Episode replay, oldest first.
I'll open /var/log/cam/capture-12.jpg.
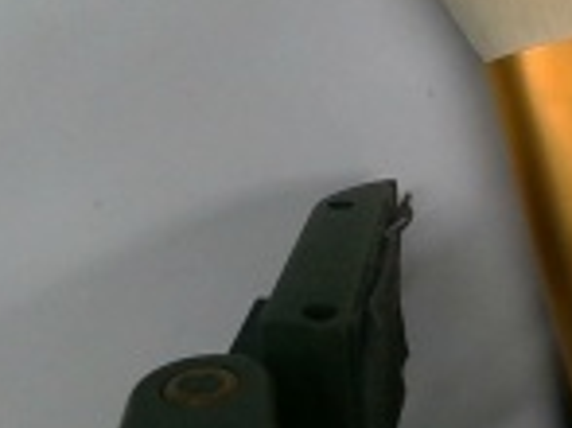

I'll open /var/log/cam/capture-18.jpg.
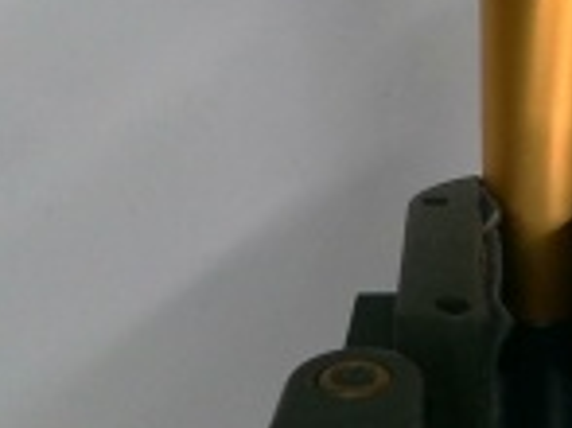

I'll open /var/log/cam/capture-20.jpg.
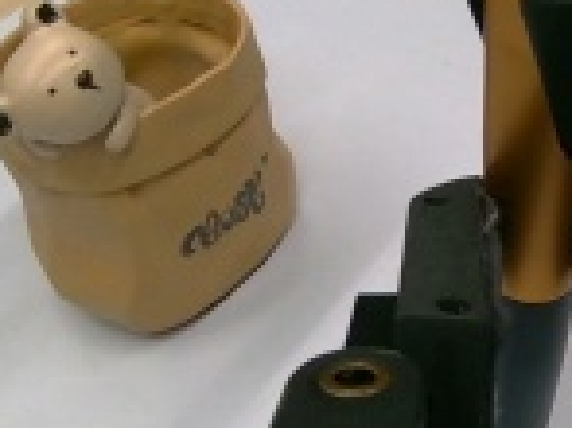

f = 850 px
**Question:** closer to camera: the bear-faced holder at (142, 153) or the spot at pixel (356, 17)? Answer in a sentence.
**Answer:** In this photo, of the bear-faced holder at (142, 153) and the spot at pixel (356, 17), the one closer to the camera is the bear-faced holder at (142, 153).

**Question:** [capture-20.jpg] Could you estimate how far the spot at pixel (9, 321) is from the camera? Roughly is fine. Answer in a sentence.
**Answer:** The distance from the camera to the spot at pixel (9, 321) is 0.29 m.

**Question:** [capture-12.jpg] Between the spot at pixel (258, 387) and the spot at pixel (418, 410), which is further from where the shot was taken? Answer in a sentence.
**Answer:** Comparing the spot at pixel (258, 387) and the spot at pixel (418, 410), the more distant object is the spot at pixel (418, 410).

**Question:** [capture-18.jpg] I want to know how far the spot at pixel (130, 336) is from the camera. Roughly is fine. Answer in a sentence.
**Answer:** The spot at pixel (130, 336) is at a depth of 0.13 m.

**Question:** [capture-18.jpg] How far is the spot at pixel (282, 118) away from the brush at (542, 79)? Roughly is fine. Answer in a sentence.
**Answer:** The direct distance between the spot at pixel (282, 118) and the brush at (542, 79) works out to 0.06 m.

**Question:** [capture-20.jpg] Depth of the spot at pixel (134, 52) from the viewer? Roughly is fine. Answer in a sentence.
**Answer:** From the lens, the spot at pixel (134, 52) is about 0.29 m away.

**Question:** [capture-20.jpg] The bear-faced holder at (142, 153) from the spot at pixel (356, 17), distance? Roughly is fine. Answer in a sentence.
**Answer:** The real-world distance between the bear-faced holder at (142, 153) and the spot at pixel (356, 17) is approximately 0.18 m.

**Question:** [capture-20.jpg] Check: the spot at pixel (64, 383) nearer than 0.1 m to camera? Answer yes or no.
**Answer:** no

